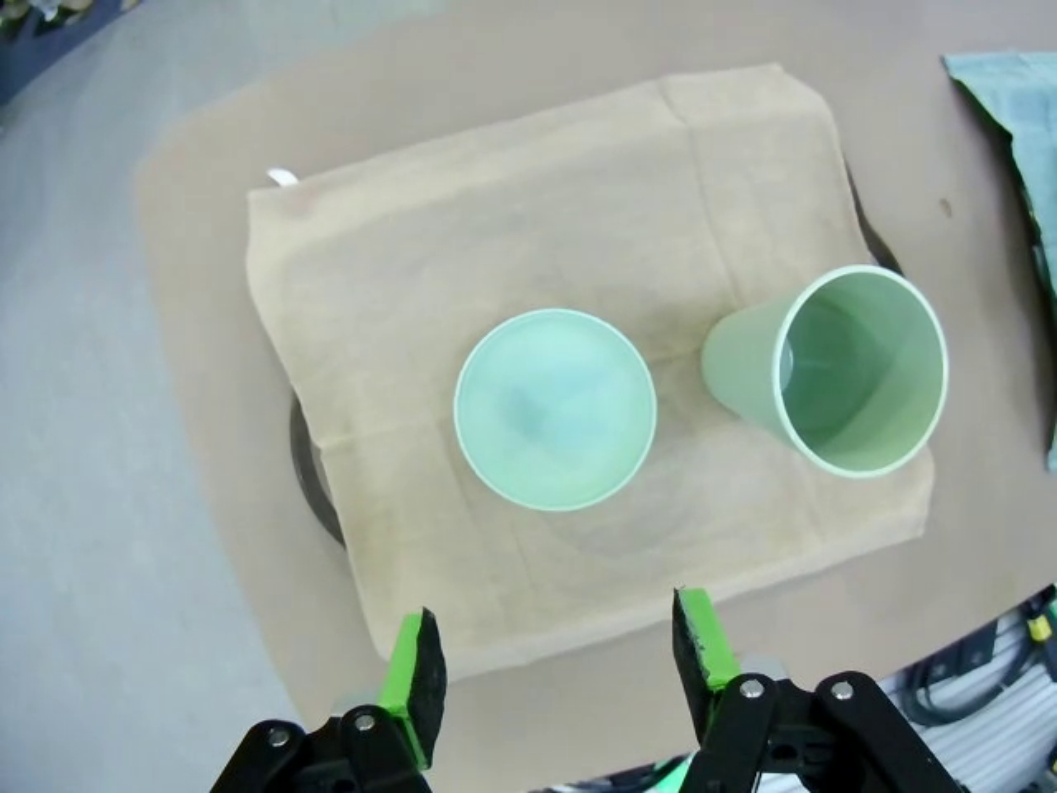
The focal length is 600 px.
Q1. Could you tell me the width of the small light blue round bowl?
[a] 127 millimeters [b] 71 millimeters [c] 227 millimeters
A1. a

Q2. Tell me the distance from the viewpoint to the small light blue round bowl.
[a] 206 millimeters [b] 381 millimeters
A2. b

